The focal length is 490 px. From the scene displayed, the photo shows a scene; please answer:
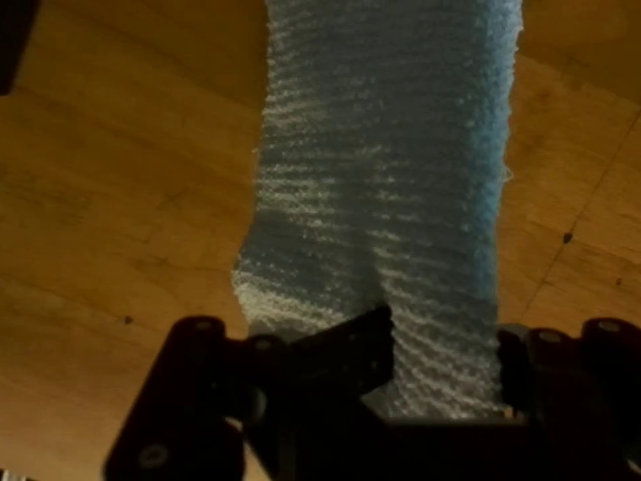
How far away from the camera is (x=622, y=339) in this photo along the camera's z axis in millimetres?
121

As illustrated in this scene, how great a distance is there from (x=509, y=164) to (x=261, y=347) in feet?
0.700

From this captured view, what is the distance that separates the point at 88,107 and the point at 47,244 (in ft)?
0.293

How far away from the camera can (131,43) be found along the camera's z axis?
262 mm

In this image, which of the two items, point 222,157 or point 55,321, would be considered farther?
point 55,321

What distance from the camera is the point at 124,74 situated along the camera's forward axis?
0.875 ft

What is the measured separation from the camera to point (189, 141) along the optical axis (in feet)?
0.909

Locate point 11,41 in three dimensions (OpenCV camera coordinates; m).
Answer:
(-0.165, -0.107, 0.257)

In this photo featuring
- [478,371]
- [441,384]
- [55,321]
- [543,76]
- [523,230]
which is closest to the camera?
[478,371]

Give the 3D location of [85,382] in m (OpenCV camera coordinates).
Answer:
(-0.160, 0.096, 0.327)

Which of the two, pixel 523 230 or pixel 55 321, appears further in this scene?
pixel 55 321

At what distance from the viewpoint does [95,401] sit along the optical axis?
33.1 cm

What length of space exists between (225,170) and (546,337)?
0.667 ft

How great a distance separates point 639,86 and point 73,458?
1.408ft

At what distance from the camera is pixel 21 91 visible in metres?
0.270

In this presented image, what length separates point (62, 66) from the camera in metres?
0.266

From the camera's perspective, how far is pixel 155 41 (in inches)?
10.30

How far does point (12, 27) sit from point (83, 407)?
241mm

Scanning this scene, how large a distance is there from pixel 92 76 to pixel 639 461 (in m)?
0.287

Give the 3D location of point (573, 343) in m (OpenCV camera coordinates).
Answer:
(0.061, 0.025, 0.121)

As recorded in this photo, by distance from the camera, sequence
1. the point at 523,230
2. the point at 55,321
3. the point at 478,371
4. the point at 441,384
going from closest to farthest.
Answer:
1. the point at 478,371
2. the point at 441,384
3. the point at 523,230
4. the point at 55,321

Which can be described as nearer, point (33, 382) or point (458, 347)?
point (458, 347)

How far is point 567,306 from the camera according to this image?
30.3 centimetres
